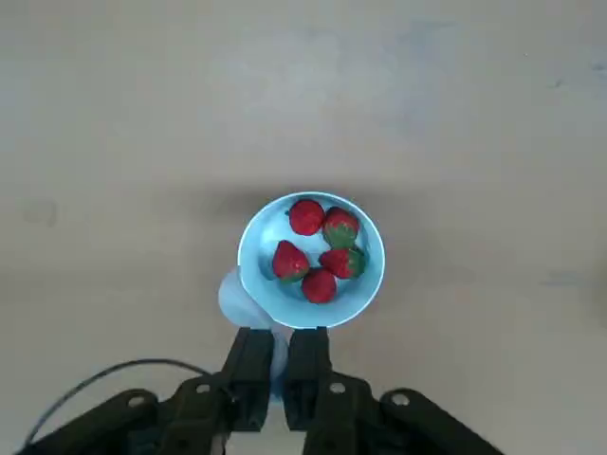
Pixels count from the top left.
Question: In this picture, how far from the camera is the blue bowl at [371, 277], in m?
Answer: I'd say 0.313 m.

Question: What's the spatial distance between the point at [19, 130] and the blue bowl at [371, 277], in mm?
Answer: Somewhere around 330 mm.

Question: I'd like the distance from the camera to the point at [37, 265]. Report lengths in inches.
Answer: I'd estimate 13.7 in.

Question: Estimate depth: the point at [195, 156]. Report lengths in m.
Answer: I'd estimate 0.322 m.

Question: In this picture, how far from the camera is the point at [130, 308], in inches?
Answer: Maybe 14.2 in.

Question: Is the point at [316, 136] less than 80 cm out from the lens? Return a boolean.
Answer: True

